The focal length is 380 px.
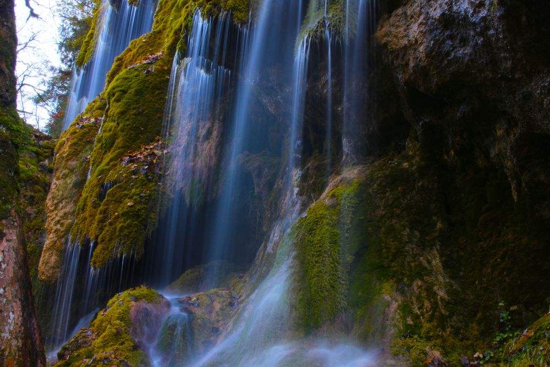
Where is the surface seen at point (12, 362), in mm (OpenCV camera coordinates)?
(-2176, 1486, 3172)

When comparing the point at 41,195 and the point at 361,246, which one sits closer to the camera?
the point at 361,246

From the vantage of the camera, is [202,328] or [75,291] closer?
[202,328]

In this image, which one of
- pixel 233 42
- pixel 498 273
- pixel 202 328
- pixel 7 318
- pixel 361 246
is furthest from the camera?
pixel 233 42

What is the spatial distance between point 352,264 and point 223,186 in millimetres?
5222

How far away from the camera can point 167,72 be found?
10484 mm

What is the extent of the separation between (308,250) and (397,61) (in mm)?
2785

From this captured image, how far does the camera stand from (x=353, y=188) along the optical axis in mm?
5457

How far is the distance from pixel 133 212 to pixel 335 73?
5.08 meters

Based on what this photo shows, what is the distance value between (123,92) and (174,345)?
7.19 m

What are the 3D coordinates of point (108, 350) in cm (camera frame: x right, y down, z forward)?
(-230, 229, 527)

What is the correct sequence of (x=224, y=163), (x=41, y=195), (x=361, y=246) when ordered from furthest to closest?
(x=41, y=195)
(x=224, y=163)
(x=361, y=246)

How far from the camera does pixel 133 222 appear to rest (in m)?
8.12

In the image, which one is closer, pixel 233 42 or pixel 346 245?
pixel 346 245

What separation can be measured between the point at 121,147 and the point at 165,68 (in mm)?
2634

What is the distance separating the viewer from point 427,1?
14.8ft

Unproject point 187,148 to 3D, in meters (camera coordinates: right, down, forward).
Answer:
(-2.16, -0.85, 9.43)

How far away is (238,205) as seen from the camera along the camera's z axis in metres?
9.55

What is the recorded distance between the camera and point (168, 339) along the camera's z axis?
5.88 m

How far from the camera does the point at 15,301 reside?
133 inches

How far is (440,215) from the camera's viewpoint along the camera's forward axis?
485 centimetres

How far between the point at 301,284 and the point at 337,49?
3.69 m

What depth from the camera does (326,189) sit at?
6.11 meters
